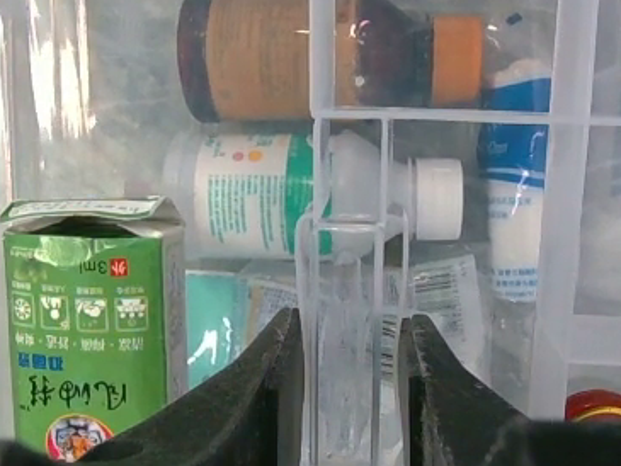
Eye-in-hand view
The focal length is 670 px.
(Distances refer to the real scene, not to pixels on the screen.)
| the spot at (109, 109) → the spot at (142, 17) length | 38 mm |
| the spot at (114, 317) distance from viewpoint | 140 mm |
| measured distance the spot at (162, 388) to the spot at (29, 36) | 191 mm |
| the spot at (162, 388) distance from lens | 145 mm |
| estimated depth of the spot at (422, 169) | 243 mm |
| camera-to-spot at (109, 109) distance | 274 mm |
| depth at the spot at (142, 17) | 270 mm |
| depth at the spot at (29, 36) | 279 mm |
